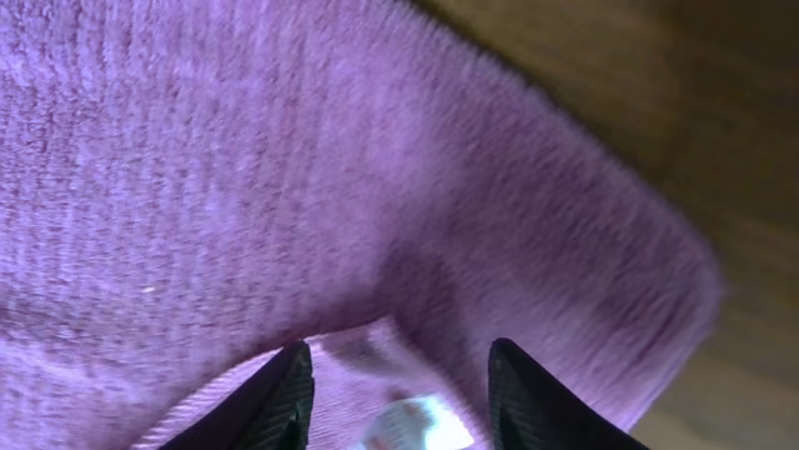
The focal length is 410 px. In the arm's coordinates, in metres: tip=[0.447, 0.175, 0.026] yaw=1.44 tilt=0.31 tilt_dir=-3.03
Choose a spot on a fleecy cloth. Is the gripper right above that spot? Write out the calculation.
Fleecy cloth: at (290, 173)
Spot straight below the gripper: (403, 322)
Gap right in the image ~ -0.036 m
Gap up in the image ~ 0.047 m
Image right, in the arm's axes = (cos(yaw), sin(yaw)) = (cos(1.44), sin(1.44)) = (0.130, 0.991)
Image up, in the arm's axes = (-sin(yaw), cos(yaw)) = (-0.991, 0.130)
Move = gap right * image right + gap up * image up = -0.036 * (0.130, 0.991) + 0.047 * (-0.991, 0.130) = (-0.051, -0.030) m
New position = tip + move = (0.447, 0.175) + (-0.051, -0.030) = (0.396, 0.145) m
Distance to move = sqrt((-0.051)**2 + (-0.030)**2) = 0.059 m
Lined up (within 0.02 m)? 0.059 >= 0.02, so no
